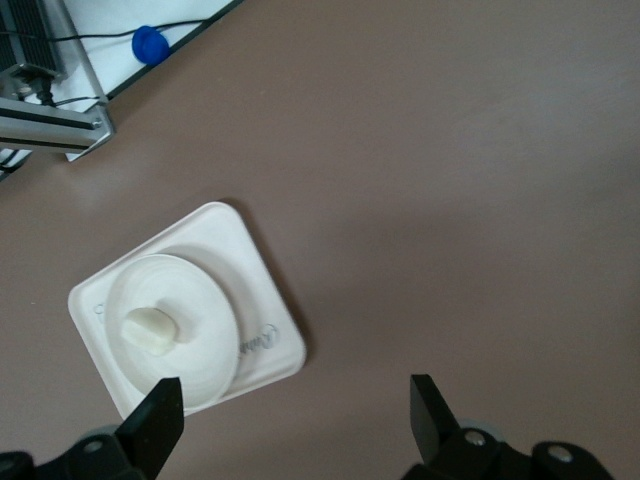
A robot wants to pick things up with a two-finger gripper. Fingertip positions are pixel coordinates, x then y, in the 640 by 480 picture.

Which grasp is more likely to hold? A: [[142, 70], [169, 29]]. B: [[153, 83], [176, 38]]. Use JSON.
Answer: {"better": "A", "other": "slips"}

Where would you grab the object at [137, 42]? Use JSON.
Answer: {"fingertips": [[145, 73], [161, 20]]}

